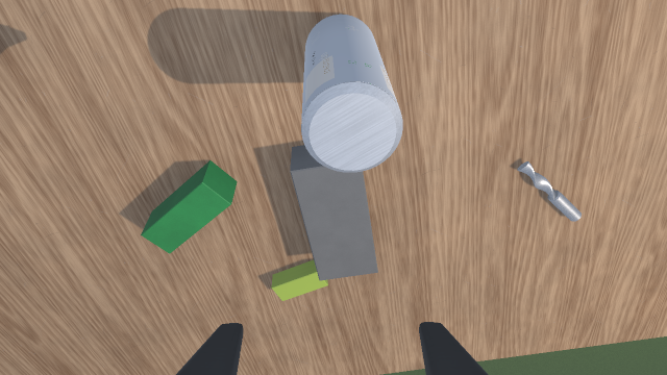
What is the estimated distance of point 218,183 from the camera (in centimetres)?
37.8

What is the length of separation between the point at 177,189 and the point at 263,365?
287 millimetres

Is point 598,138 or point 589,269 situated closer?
point 598,138

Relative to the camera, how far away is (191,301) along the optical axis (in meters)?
0.496

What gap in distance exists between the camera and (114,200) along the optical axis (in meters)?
0.412

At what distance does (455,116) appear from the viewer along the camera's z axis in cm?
37.4

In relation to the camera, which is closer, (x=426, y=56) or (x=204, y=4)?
(x=204, y=4)

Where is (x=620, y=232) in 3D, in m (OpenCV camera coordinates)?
(0.297, 0.047, 0.458)

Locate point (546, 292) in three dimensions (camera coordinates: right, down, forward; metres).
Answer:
(0.244, 0.120, 0.508)

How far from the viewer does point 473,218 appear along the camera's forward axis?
44.0 cm

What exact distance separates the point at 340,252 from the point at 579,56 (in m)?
0.254

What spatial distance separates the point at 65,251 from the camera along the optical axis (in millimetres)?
446

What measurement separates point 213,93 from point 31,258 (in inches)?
10.81

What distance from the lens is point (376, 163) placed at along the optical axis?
0.239m

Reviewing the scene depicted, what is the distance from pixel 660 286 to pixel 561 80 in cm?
31.7

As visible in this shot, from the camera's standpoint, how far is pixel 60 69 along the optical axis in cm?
33.8

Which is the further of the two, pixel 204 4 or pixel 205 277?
pixel 205 277
